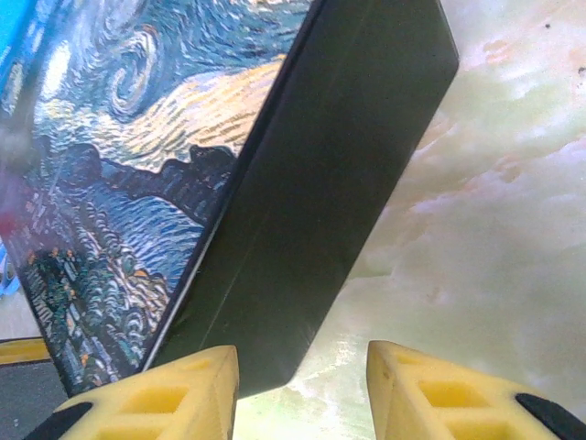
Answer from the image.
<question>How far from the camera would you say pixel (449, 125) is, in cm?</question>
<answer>Around 14.5 cm</answer>
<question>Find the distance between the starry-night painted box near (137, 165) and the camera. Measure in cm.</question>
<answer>Around 11.4 cm</answer>
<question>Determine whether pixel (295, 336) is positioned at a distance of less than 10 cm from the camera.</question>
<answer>No</answer>
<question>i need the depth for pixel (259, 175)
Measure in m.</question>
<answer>Around 0.093 m</answer>
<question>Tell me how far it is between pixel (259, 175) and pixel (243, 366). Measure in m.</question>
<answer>Around 0.073 m</answer>
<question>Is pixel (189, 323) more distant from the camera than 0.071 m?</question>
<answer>Yes</answer>
